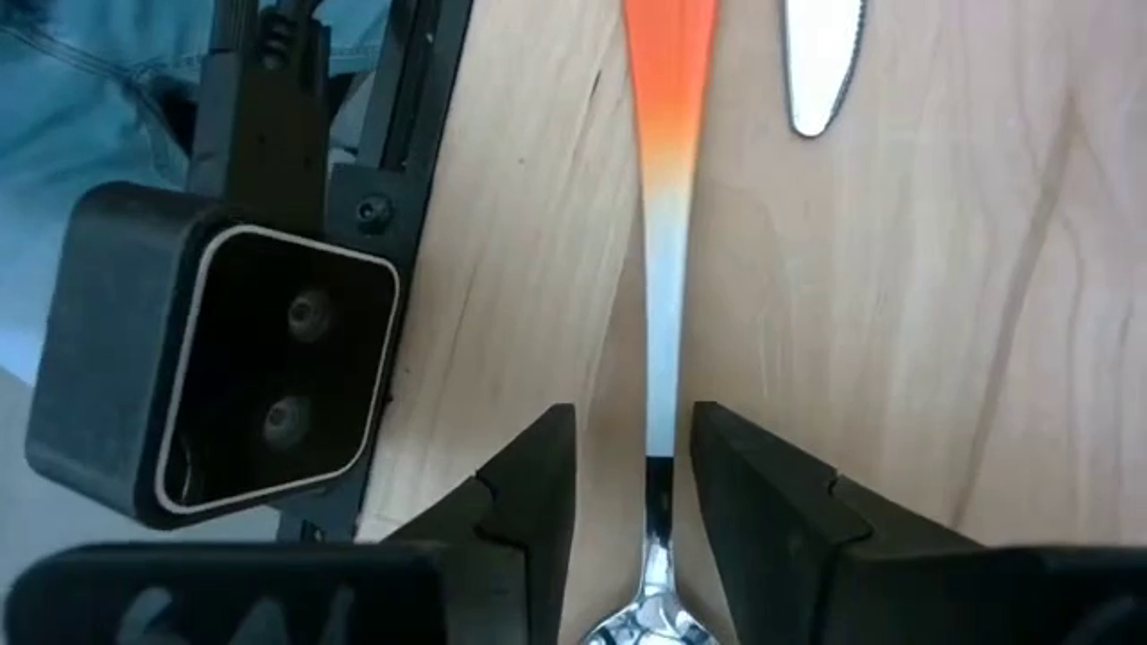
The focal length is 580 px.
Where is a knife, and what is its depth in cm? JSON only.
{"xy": [823, 65], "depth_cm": 10.3}
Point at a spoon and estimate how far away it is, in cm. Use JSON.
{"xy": [667, 269], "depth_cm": 10.6}
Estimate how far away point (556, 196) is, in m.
0.12
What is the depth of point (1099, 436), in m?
0.09
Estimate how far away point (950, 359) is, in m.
0.10
